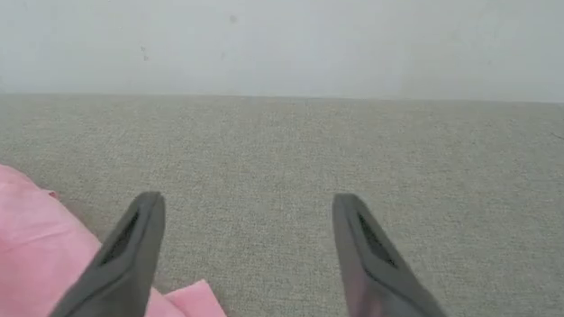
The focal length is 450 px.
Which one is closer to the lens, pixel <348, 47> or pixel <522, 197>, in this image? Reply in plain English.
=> Pixel <522, 197> is closer to the camera.
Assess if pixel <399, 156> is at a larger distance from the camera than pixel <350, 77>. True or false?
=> false
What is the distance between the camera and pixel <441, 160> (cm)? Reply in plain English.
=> I'd say 37.4 cm.
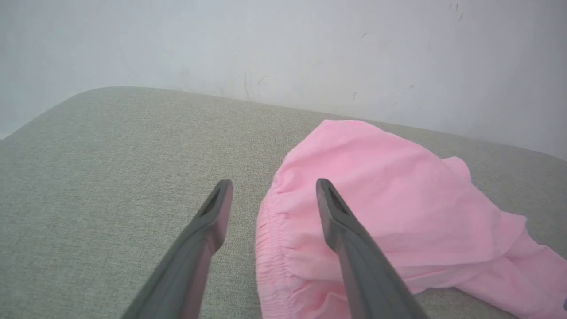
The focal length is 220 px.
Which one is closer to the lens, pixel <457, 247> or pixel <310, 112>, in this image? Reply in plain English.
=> Pixel <457, 247> is closer to the camera.
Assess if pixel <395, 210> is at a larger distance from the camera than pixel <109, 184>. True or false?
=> false
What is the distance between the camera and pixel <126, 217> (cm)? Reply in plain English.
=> I'd say 18.3 cm.
